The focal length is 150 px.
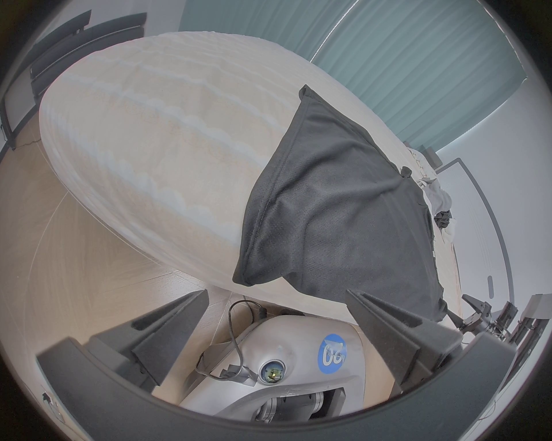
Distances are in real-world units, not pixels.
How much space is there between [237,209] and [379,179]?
263 mm

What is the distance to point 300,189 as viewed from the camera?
0.139 metres

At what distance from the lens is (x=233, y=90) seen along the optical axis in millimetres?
164

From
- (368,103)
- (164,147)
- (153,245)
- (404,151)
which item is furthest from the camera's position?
(368,103)

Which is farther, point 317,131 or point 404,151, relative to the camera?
point 404,151

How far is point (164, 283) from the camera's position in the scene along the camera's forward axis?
1.254 ft

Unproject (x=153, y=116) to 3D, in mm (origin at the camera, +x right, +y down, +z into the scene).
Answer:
(-120, -103, 102)

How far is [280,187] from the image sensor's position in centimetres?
13.0

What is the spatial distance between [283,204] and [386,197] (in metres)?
0.211

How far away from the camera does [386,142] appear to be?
51.2 centimetres

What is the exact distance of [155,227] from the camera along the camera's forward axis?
4.99 inches

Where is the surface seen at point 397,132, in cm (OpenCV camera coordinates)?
(135.0, -97.5, 120.0)

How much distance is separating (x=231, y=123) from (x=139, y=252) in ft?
1.607

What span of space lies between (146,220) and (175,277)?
383mm

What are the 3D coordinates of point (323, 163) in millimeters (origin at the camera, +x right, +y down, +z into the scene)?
(58, -69, 168)

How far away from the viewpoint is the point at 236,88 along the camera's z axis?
17.0cm

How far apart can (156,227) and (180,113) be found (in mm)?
118

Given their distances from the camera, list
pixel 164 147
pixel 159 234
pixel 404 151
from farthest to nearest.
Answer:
pixel 404 151, pixel 159 234, pixel 164 147

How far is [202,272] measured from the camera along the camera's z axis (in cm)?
19.1

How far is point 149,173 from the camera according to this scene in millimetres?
97

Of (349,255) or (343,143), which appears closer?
(349,255)

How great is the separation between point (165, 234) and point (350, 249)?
0.623ft

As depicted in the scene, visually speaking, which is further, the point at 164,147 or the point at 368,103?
the point at 368,103
